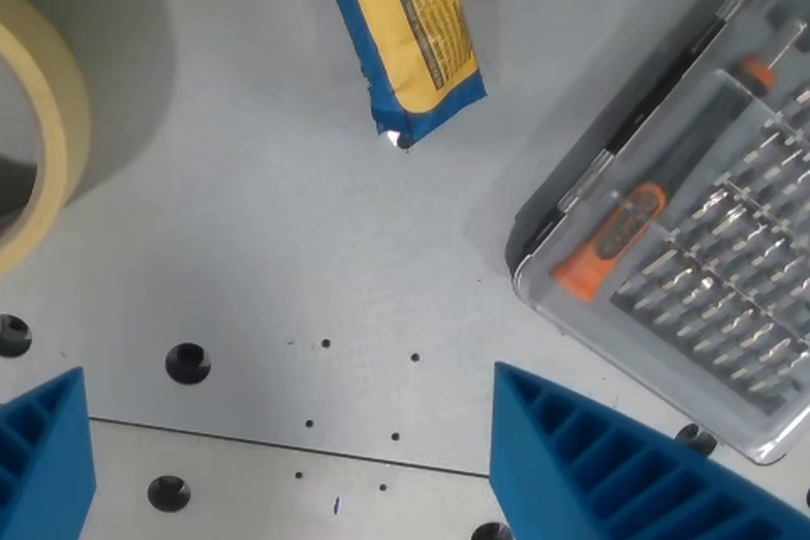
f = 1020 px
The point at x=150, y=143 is 0 cm above the work surface.
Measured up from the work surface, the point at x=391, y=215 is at 0 cm.
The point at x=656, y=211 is 2 cm above the work surface.
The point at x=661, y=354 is 2 cm above the work surface.
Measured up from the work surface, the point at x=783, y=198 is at 2 cm.
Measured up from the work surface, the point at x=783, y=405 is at 2 cm.
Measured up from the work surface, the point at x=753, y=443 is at 2 cm.
